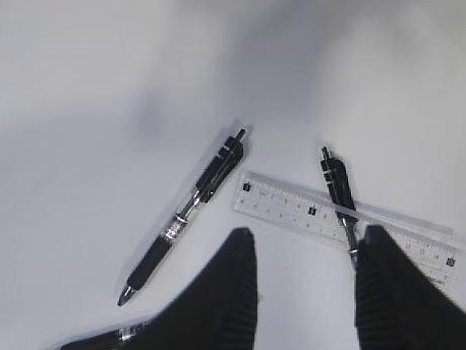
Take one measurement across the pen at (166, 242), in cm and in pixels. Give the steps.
Physical span: about 14.5 cm
Endpoints: (124, 303), (245, 132)
Apparent span = sqrt((245 - 124)^2 + (303 - 132)^2) = 209 px
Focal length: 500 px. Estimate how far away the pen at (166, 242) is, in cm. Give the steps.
Distance from the camera = focal length * physical span / apparent span = 500 * 14.5 / 209 = 34.7 cm
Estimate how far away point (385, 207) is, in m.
0.359
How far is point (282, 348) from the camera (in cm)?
35.4
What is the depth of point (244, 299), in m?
0.097
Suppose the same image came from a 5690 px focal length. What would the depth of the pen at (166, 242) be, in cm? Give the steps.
Distance from the camera = focal length * physical span / apparent span = 5690 * 14.5 / 209 = 394.8 cm
